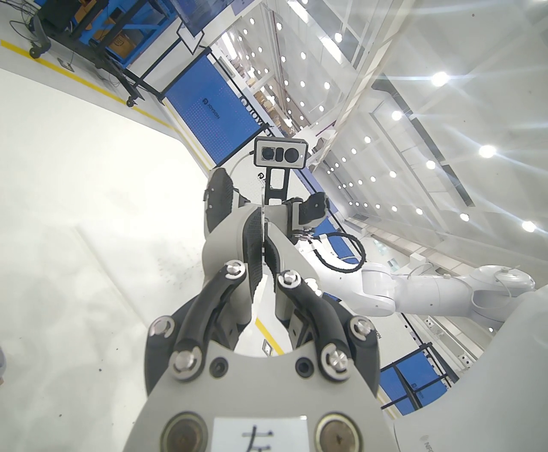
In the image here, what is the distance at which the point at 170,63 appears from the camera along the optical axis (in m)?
2.927

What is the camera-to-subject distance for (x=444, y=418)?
0.271m

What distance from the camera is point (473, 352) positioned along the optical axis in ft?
12.279

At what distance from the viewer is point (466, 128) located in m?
3.184

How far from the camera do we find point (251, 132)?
3276 mm

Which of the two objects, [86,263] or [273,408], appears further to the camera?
[86,263]

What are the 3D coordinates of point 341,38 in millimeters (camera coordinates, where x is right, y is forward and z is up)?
(1472, 3792, 3687)

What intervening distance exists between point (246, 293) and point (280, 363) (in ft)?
0.105

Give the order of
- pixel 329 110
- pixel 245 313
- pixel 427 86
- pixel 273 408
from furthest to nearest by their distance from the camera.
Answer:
1. pixel 329 110
2. pixel 427 86
3. pixel 245 313
4. pixel 273 408

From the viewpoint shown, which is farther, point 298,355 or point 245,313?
point 245,313

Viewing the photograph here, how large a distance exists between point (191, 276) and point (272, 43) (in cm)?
639.3

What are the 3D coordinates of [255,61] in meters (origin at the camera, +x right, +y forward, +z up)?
(-0.271, 5.259, 4.368)

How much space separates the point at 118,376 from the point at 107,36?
287.9cm

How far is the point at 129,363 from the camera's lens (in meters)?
0.204

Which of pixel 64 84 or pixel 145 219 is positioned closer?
pixel 145 219

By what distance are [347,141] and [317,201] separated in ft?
21.749

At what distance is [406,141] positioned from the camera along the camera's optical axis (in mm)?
4332

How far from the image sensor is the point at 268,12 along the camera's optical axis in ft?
13.622

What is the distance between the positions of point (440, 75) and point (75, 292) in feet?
15.813

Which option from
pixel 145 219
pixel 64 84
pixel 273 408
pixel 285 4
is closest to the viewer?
pixel 273 408

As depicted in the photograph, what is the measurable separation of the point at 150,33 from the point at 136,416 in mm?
3649

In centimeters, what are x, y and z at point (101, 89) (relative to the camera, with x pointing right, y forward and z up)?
(-161.8, 187.7, 134.3)

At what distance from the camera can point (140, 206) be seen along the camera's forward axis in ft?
1.165
